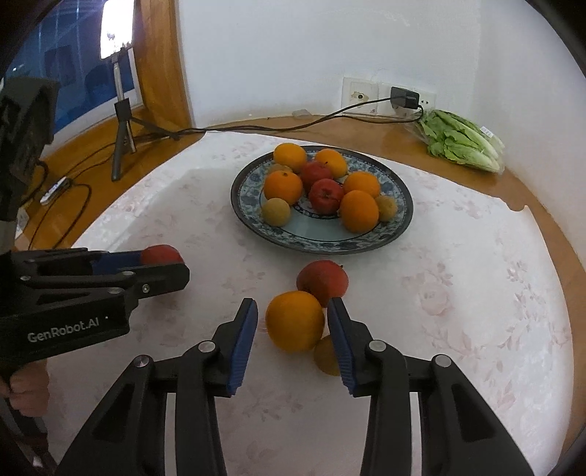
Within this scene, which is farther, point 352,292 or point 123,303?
point 352,292

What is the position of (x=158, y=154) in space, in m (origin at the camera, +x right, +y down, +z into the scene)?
(-0.257, -0.171, 0.341)

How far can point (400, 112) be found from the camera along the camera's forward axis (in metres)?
0.440

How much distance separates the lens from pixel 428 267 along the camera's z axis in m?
0.166

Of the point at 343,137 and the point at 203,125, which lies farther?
the point at 203,125

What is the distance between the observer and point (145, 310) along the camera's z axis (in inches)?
5.48

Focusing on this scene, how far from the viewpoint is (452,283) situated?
0.155m

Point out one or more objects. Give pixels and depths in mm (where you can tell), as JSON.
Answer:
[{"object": "small yellow fruit", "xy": [326, 357], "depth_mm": 109}, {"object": "orange", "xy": [295, 320], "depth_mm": 108}, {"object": "blue-patterned plate", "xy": [322, 245]}]

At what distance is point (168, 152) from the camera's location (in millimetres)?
340

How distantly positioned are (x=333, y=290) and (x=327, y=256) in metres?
0.046

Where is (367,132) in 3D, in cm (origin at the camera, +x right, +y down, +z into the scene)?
(13.6, -21.3, 37.2)

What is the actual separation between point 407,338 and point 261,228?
5.42 inches

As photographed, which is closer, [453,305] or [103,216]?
[453,305]

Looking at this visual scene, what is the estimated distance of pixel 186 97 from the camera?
0.348m

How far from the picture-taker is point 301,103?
41.7cm

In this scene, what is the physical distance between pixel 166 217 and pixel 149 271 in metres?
0.121

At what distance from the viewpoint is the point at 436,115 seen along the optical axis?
0.331 meters

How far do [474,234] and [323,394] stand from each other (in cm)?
22.2
